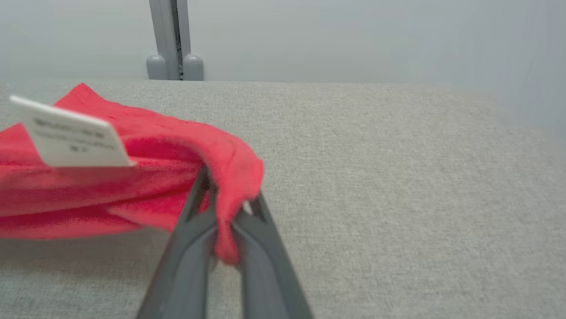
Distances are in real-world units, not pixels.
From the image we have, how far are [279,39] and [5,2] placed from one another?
490 mm

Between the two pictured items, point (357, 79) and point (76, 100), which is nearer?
point (76, 100)

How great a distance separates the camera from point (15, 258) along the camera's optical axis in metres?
0.19

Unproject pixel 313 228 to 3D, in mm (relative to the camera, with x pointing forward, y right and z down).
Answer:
(234, 19, 46)

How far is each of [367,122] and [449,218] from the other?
11.2cm

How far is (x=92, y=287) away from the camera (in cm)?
18.3

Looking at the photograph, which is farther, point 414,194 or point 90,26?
point 90,26

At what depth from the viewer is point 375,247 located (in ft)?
0.76

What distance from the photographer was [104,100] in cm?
30.5

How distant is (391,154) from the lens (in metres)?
0.30

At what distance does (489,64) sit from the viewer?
678 mm

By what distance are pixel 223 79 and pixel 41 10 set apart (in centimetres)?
34.9

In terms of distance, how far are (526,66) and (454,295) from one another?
0.63 meters

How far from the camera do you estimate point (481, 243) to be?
0.25 m

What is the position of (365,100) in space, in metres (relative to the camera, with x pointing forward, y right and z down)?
(0.366, 0.084, -0.062)

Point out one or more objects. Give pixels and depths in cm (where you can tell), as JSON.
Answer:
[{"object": "label", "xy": [71, 142]}, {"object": "red cloth", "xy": [66, 195]}, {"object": "table", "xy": [481, 216], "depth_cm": 26.4}]

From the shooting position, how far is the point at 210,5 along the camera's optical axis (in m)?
0.56

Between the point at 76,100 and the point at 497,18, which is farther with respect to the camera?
the point at 497,18
